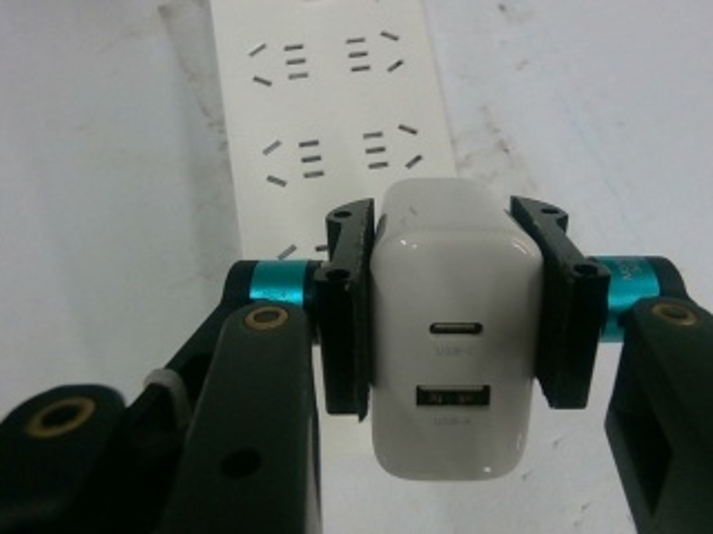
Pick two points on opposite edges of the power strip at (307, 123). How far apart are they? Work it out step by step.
Real size ≈ 8.5 cm
Edge pixels: (227, 134), (441, 106)
Size in the image = √((441 − 227)² + (134 − 106)²) = 216 px
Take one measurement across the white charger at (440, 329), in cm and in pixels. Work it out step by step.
Real size ≈ 3.0 cm
Edge pixels: (375, 329), (535, 329)
Size in the image = 535 − 375 = 160 px
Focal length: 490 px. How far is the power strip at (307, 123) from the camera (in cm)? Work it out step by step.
Distance from the camera = focal length × real size / size in the image = 490 × 8.5 / 216 = 19.3 cm
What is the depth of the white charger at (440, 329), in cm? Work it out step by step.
Distance from the camera = focal length × real size / size in the image = 490 × 3.0 / 160 = 9.2 cm
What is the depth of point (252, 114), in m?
0.189
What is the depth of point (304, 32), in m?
0.197
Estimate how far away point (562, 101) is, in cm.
23.4
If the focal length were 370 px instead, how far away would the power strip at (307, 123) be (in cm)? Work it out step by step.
Distance from the camera = focal length × real size / size in the image = 370 × 8.5 / 216 = 14.6 cm
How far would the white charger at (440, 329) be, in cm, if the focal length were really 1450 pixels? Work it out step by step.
Distance from the camera = focal length × real size / size in the image = 1450 × 3.0 / 160 = 27.2 cm
